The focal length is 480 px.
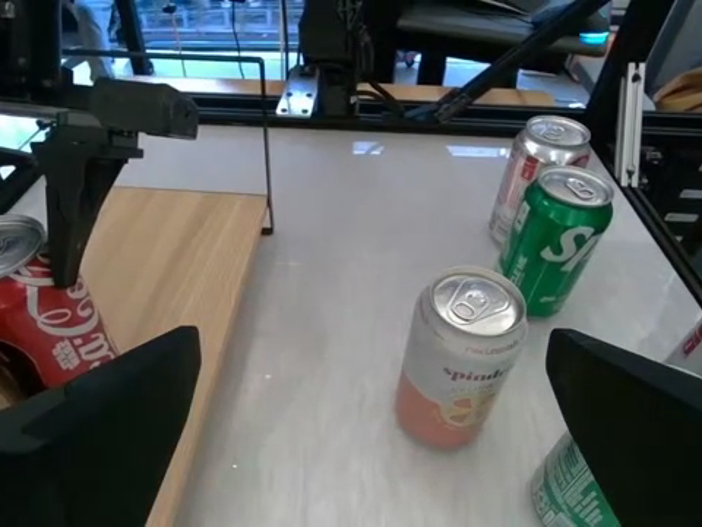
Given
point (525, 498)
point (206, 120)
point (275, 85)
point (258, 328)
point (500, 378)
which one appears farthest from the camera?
point (275, 85)

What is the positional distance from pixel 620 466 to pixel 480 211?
0.49m

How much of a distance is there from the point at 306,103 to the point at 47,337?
0.56 meters

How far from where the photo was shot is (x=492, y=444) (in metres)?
0.35

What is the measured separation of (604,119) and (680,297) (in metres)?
0.31

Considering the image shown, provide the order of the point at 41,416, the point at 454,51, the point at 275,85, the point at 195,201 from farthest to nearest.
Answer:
the point at 454,51, the point at 275,85, the point at 195,201, the point at 41,416

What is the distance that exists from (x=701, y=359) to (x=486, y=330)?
0.468 feet

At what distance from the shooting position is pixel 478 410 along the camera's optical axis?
29.9 centimetres

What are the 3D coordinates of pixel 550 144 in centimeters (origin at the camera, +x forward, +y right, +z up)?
(42.8, 17.3, 10.4)

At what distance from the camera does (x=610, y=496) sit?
3.49 inches

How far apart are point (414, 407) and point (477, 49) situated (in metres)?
0.80

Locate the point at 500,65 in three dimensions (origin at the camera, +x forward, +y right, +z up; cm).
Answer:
(65.8, 20.1, 26.8)

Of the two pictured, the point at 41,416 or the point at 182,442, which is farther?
the point at 182,442

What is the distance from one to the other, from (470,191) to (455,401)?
35.2 centimetres

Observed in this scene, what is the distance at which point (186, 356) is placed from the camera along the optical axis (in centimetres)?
9.7

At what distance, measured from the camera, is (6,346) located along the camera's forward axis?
0.21 m

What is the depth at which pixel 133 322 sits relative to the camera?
0.35 meters

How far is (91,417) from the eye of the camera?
0.06 metres

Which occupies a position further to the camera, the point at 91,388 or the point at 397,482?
the point at 397,482

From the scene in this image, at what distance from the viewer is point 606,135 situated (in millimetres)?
685

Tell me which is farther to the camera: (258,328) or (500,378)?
(258,328)

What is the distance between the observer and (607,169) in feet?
2.12

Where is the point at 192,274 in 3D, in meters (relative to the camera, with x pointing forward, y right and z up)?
(0.387, -0.133, -0.009)
